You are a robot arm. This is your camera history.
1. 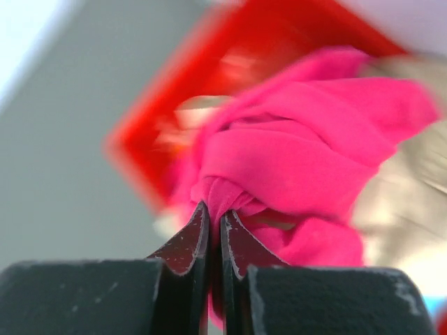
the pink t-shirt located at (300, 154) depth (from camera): 0.160 meters
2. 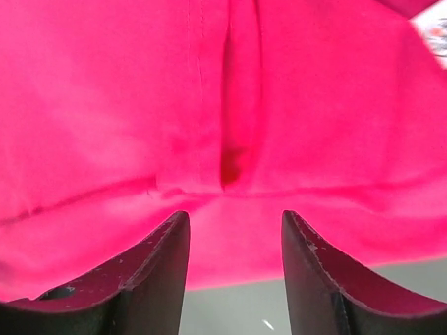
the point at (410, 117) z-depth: 0.169 meters
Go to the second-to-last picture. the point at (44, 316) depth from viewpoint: 0.030 meters
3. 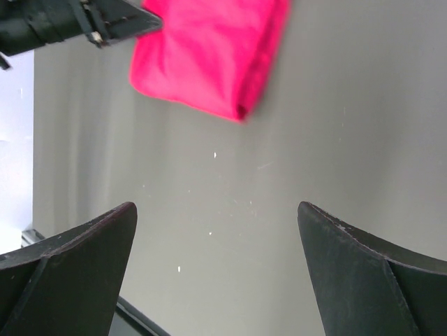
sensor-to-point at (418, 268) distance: 0.067 meters
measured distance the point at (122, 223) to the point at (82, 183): 0.501 meters
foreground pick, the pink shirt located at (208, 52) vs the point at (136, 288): the pink shirt located at (208, 52)
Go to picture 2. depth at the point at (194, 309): 0.333 meters
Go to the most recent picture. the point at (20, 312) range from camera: 0.063 meters
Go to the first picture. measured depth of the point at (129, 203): 0.421 meters
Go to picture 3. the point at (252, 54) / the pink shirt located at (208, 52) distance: 0.057 meters
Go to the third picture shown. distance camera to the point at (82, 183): 0.563 meters
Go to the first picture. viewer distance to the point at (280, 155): 0.157 meters
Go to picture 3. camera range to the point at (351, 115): 0.262 meters
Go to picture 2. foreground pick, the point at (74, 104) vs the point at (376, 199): the point at (376, 199)
